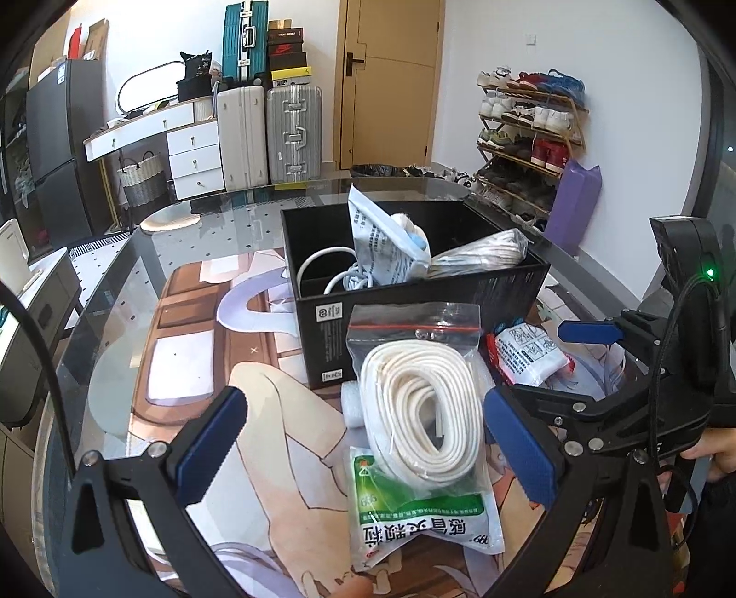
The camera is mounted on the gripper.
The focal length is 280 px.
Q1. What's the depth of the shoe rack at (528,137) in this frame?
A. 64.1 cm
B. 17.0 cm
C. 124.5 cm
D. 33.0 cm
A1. C

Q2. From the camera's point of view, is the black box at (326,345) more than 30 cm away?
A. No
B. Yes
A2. A

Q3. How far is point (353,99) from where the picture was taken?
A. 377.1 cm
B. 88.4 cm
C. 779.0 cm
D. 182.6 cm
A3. D

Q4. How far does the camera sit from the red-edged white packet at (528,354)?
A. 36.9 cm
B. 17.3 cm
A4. B

